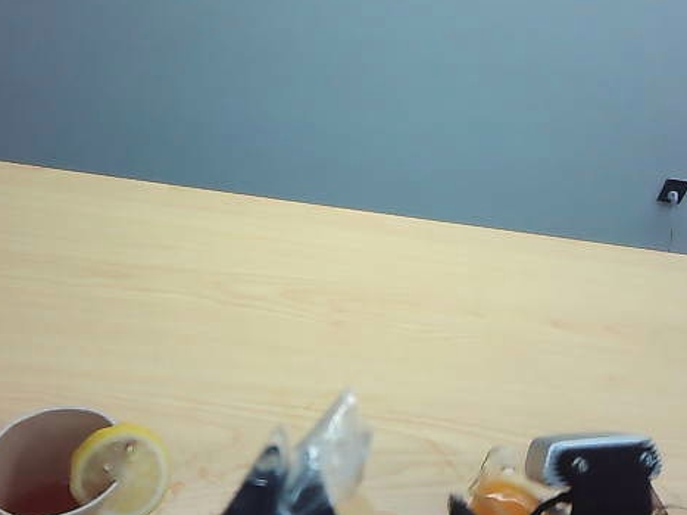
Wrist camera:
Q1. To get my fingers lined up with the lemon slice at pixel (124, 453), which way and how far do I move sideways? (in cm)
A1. left by 11.7 centimetres

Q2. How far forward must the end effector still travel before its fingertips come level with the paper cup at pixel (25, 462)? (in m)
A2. 0.202 metres

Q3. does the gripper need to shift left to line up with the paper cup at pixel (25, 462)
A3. yes

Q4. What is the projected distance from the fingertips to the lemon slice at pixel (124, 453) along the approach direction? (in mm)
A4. 191 millimetres

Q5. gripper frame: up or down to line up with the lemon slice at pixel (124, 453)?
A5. down

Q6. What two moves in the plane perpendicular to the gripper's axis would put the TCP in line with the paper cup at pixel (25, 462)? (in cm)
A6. left by 18.1 centimetres / down by 24.0 centimetres

